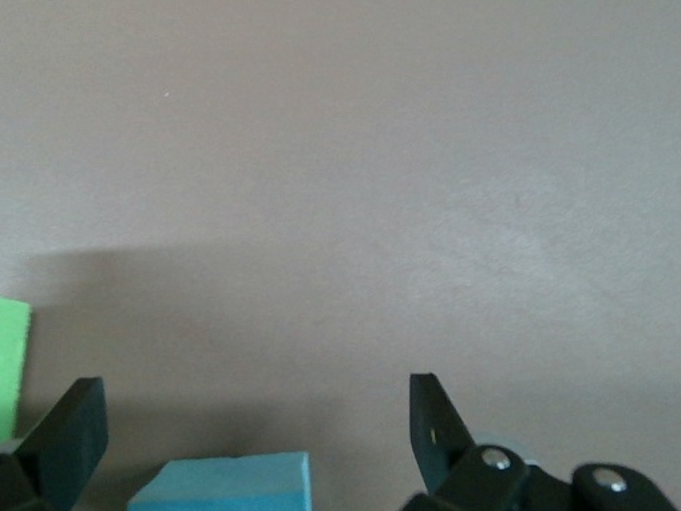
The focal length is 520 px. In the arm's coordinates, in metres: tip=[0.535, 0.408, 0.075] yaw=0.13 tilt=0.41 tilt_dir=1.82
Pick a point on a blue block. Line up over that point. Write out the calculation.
Blue block: at (224, 482)
Going straight down, the gripper lands at: (277, 370)
Gap right in the image ≈ -0.017 m
Gap up in the image ≈ -0.037 m
Image right, in the arm's axes = (cos(yaw), sin(yaw)) = (cos(0.13), sin(0.13)) = (0.992, 0.130)
Image up, in the arm's axes = (-sin(yaw), cos(yaw)) = (-0.130, 0.992)
Move = gap right × image right + gap up × image up = -0.017 × (0.992, 0.130) + (-0.037) × (-0.130, 0.992) = (-0.012, -0.039) m
New position = tip + move = (0.535, 0.408) + (-0.012, -0.039) = (0.523, 0.369) m
Length of the move = √((-0.012)² + (-0.039)²) = 0.041 m
Lined up to begin with (within 0.02 m)? 0.041 ≥ 0.02, so no
